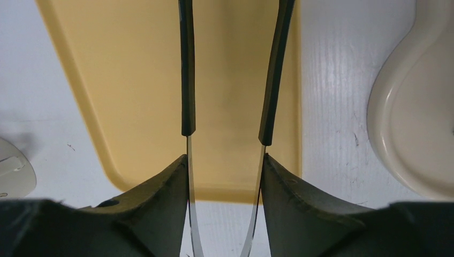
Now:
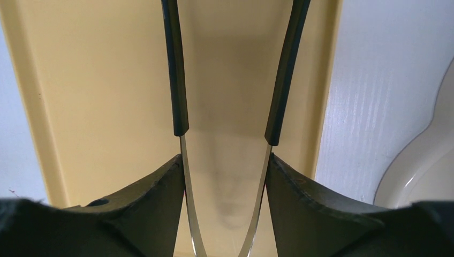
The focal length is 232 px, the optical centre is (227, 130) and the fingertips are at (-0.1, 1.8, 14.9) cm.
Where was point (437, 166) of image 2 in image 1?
[410, 77]
